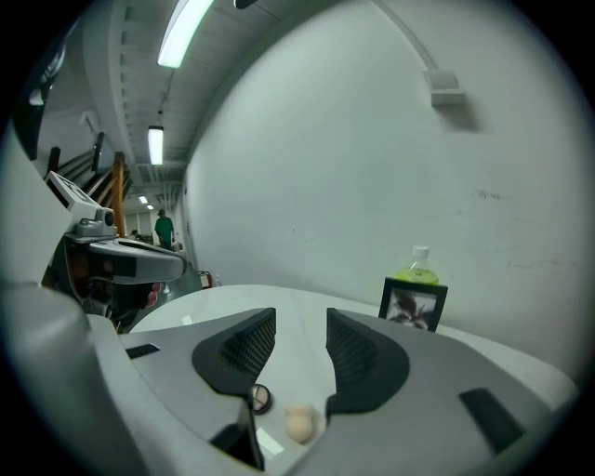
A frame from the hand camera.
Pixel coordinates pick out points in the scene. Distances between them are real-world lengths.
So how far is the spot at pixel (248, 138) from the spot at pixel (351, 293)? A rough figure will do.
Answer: 92 cm
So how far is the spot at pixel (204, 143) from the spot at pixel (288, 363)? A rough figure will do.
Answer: 210 cm
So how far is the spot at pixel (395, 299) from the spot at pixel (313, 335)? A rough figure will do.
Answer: 20 cm
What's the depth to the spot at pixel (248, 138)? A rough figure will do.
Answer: 68 cm
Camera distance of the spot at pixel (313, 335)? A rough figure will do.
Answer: 30 cm
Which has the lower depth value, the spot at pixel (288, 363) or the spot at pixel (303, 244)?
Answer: the spot at pixel (288, 363)
